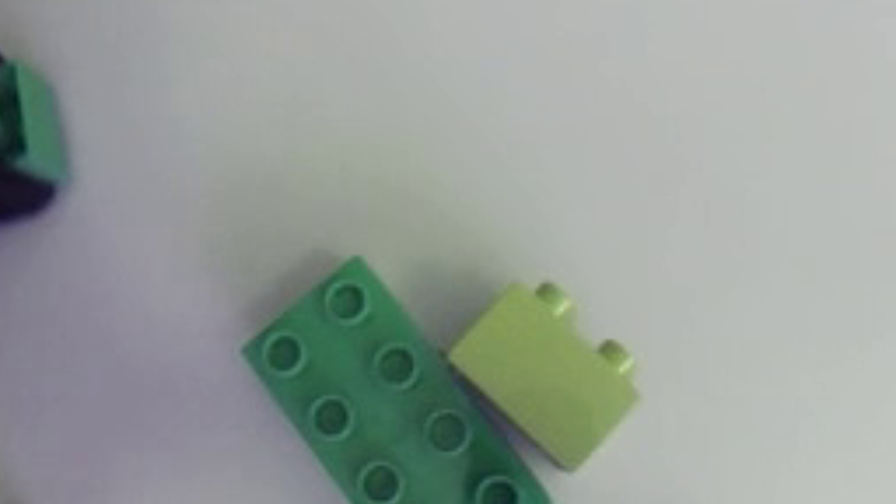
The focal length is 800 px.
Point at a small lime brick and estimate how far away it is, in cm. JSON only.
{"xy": [551, 365], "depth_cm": 13.8}
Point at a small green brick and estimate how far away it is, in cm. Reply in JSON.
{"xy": [5, 113], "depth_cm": 17.7}
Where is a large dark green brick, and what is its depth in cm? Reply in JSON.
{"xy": [393, 432], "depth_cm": 15.3}
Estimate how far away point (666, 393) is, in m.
0.16
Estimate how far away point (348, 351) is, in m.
0.16
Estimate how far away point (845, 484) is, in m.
0.15
